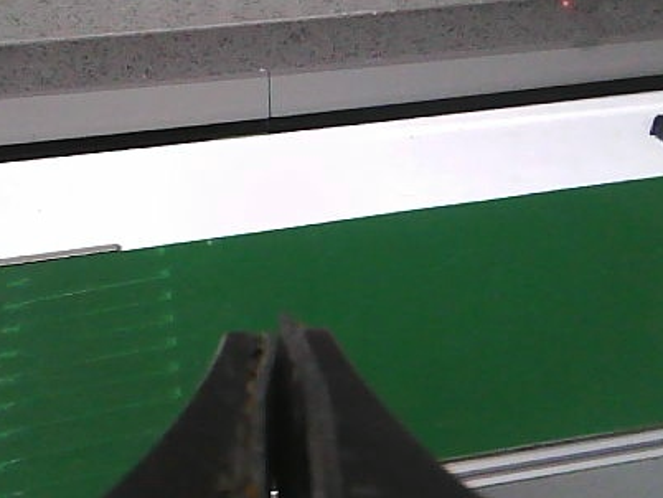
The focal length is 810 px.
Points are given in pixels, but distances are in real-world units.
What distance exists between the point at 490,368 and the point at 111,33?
33.6cm

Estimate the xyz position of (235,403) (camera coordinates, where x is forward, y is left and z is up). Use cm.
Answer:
(9.5, 1.1, -1.8)

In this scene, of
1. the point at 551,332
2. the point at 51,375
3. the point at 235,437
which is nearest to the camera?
the point at 235,437

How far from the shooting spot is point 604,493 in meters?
0.369

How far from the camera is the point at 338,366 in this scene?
10.6 centimetres

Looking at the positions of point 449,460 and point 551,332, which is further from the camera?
point 551,332

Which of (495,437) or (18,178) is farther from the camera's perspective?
(18,178)

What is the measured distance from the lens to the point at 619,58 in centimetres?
64.0

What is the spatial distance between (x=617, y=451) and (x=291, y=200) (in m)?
0.277

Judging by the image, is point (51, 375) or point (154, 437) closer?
point (154, 437)

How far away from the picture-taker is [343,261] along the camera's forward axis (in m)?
0.411

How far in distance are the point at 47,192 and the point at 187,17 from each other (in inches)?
6.18

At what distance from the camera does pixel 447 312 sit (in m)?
0.387

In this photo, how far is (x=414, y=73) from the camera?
607 millimetres

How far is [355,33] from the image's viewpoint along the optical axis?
0.562 meters

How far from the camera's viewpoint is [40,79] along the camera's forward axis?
0.542 meters

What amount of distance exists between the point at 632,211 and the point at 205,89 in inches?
11.88

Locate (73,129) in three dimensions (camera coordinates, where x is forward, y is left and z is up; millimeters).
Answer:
(583, 191, 88)

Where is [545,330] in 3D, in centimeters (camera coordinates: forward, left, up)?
(38.0, -9.7, -3.7)

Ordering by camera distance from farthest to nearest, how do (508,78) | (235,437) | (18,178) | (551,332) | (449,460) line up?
1. (508,78)
2. (18,178)
3. (551,332)
4. (449,460)
5. (235,437)

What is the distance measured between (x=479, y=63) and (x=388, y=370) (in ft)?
1.077

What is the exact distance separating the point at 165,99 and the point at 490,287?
29.6 centimetres

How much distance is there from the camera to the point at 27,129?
57.5cm
